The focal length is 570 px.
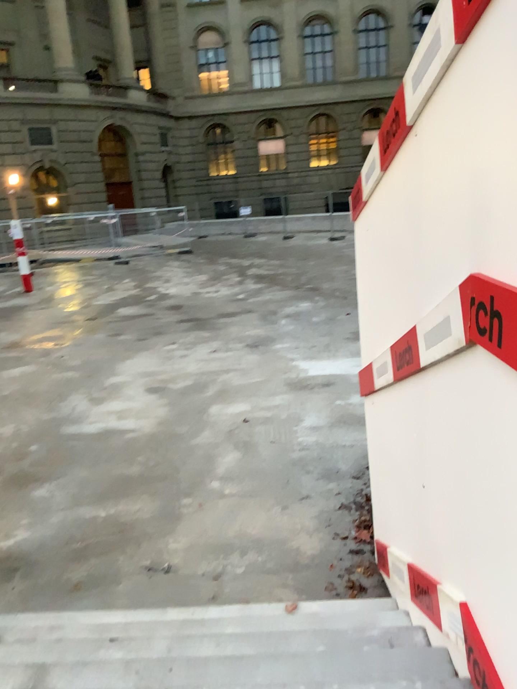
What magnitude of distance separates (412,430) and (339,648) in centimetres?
82

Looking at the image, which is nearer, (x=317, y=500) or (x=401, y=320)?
(x=401, y=320)

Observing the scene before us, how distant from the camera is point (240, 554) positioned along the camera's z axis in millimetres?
3469

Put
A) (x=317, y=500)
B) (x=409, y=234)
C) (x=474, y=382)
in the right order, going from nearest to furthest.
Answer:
(x=474, y=382) → (x=409, y=234) → (x=317, y=500)

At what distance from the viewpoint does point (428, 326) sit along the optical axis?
5.75 ft

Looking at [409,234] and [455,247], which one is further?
[409,234]

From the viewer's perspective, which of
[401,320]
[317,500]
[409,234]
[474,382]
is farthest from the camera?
[317,500]

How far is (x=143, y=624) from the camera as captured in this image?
234 cm

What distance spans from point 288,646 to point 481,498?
3.69 feet

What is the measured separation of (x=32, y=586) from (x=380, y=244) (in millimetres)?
2785

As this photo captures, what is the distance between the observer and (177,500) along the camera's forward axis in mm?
4145

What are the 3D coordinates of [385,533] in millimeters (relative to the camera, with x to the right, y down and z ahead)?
(636, 976, 2844)

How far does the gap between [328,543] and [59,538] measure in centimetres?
178

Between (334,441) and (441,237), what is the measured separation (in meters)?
3.55

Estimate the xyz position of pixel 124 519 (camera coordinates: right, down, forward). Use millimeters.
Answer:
(-927, 1269, 3969)

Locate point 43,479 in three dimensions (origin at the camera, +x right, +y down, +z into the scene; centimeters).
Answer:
(-170, 113, 453)

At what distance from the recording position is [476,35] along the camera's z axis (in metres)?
1.18

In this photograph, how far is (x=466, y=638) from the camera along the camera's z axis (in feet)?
4.86

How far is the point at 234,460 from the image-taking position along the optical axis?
465cm

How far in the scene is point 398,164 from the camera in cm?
200

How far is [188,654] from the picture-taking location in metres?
2.04

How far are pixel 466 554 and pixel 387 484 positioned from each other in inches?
51.9

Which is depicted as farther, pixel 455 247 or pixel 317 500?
pixel 317 500
